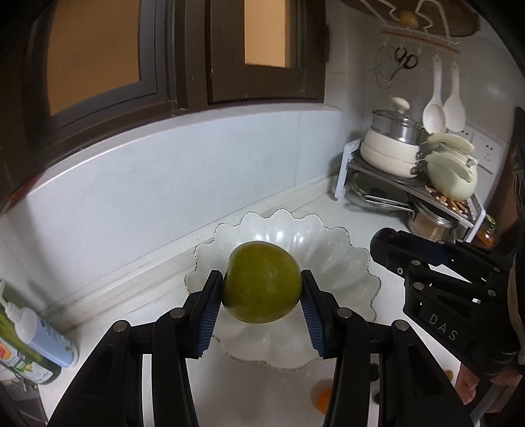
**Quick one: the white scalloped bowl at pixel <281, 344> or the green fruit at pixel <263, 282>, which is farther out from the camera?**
The white scalloped bowl.

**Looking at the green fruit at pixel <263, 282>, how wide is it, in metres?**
Roughly 0.040 m.

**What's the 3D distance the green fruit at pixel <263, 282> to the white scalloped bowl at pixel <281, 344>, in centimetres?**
Roughly 19.9 cm.

